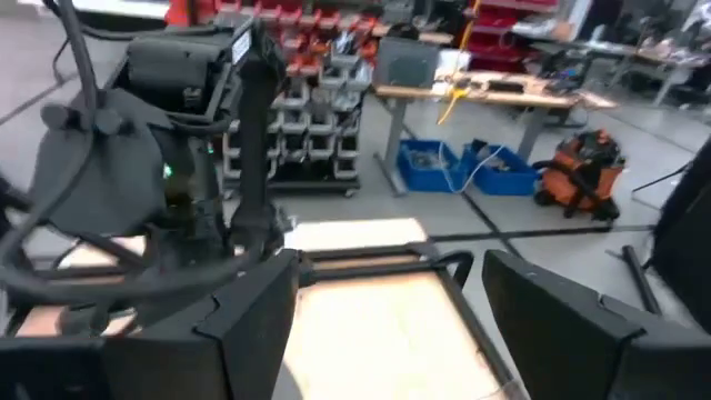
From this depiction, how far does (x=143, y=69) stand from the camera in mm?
250

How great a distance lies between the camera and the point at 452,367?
0.58 meters

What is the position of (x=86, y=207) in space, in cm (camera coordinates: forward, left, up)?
(19.4, 14.8, -0.3)

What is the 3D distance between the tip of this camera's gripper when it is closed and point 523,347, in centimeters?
4.1

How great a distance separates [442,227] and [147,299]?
2.16 meters

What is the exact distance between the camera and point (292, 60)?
2048mm

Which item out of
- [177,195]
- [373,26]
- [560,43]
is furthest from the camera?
[560,43]

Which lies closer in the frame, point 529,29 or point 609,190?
point 609,190

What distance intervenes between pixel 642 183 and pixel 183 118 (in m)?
3.89

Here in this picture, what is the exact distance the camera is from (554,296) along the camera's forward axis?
7.4cm

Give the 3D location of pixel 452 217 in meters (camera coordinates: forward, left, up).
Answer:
(2.421, -0.639, -0.102)

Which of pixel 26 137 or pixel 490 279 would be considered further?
pixel 26 137

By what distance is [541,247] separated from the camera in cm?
225.4

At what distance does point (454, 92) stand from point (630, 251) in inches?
58.70

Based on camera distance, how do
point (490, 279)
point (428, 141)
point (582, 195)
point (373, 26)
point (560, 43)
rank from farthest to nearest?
point (560, 43), point (428, 141), point (582, 195), point (373, 26), point (490, 279)

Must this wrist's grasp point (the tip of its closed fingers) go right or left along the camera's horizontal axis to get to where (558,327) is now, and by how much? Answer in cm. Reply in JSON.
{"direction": "right", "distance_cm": 3.1}

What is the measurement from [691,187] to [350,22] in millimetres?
2254

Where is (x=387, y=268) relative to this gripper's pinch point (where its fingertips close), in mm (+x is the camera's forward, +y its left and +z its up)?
(622, -49, -116)

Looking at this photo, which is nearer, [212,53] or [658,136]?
[212,53]

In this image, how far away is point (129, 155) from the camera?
195mm

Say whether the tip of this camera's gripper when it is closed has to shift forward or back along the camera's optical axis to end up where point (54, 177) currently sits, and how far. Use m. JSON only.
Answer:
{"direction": "forward", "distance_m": 0.079}

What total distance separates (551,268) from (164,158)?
2.29 meters

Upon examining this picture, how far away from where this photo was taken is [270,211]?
59.2cm

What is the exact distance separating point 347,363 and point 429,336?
0.507 ft

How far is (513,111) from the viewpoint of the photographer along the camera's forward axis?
4.34 meters

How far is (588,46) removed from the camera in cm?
368.5

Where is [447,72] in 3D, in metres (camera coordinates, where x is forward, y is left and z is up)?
(2.539, -0.634, 0.916)
